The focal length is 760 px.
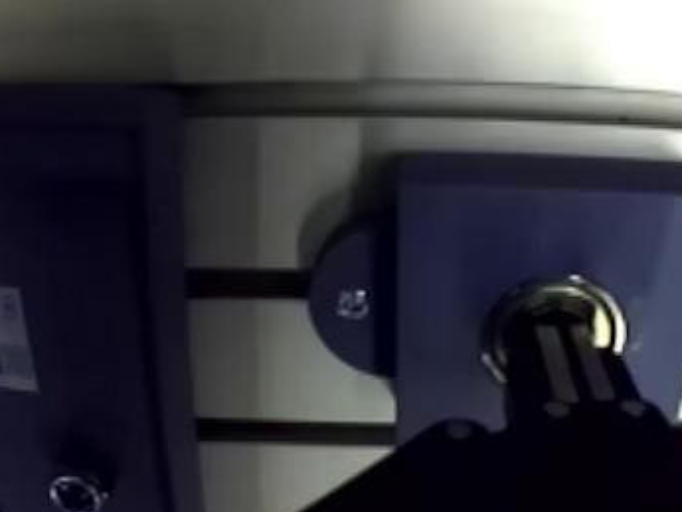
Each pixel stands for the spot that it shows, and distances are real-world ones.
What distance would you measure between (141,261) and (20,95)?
53 millimetres

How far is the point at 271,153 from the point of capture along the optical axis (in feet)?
0.61

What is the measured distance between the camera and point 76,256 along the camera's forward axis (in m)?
0.20

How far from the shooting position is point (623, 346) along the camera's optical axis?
170mm

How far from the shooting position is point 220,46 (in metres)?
0.17

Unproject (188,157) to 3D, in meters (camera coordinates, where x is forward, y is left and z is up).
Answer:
(0.188, 0.038, 0.025)

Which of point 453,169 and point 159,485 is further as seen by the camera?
point 159,485

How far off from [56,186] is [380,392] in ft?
0.35

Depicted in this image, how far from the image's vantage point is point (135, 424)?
0.716 feet

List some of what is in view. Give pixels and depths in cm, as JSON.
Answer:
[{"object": "dark tray", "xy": [26, 153], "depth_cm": 15.6}]

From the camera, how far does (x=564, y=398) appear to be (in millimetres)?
140

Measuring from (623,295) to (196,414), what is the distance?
12.7 centimetres

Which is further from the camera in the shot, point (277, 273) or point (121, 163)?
point (277, 273)

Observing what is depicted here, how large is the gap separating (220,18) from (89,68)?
0.04 metres

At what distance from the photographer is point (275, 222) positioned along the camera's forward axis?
19.3 cm

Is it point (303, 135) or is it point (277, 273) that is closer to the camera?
point (303, 135)

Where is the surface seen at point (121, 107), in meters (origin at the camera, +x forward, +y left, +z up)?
(0.160, 0.049, 0.033)

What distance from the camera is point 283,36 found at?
172mm
